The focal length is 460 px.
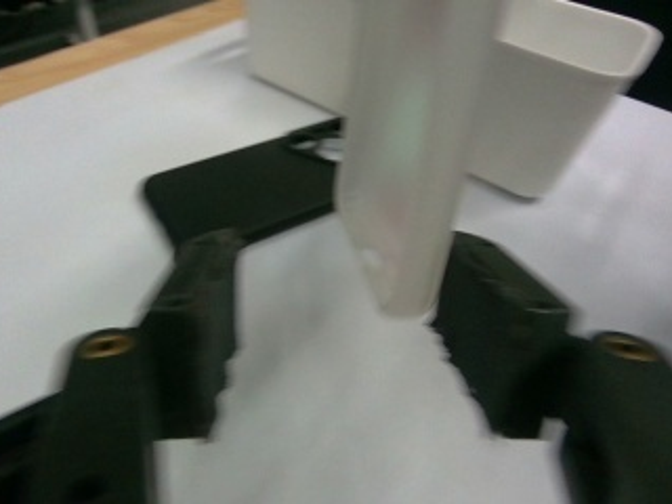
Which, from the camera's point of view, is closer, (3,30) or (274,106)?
(274,106)

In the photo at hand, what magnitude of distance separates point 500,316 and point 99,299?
0.687 feet

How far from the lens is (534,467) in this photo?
20.1 centimetres

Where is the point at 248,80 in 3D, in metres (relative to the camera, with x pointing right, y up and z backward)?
(-0.076, 0.148, -0.389)

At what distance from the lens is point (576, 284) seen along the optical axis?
277 mm

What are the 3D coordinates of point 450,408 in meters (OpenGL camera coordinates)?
(0.052, -0.071, -0.213)

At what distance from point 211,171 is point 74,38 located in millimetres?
1788

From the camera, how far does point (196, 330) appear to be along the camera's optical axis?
7.3 cm

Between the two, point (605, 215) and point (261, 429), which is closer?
point (261, 429)

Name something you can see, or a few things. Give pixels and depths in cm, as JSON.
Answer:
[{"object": "flat black phone case", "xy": [238, 190], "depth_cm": 27.9}]

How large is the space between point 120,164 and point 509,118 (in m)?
0.251

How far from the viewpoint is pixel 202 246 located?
92mm

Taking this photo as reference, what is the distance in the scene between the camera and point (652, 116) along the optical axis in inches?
16.88

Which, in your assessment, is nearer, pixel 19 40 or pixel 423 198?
pixel 423 198

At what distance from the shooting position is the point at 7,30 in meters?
1.671

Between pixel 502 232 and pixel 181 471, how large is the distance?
230 mm

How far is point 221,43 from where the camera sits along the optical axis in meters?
0.433

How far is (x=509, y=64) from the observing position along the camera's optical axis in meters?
0.267
